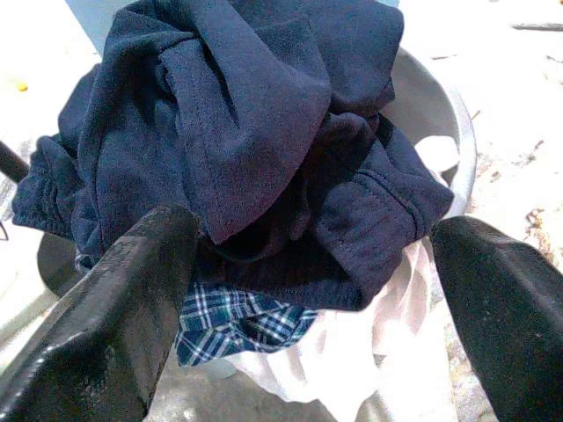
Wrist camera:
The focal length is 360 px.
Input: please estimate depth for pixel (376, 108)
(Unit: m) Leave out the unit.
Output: 0.196
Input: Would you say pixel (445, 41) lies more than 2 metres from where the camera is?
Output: Nope.
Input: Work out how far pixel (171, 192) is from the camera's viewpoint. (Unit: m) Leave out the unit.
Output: 0.144
